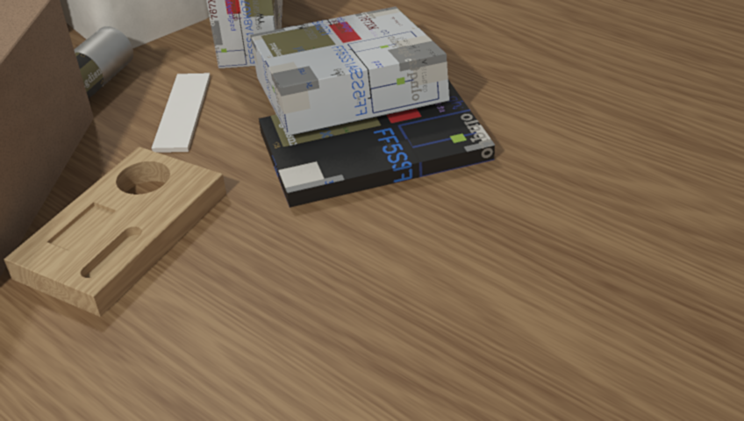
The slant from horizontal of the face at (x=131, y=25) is 90°.
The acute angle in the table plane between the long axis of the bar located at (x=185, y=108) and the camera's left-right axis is 88°.
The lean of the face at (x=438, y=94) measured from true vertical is 10°.
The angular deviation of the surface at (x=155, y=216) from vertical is 90°.
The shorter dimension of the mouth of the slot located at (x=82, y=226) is 2 cm.
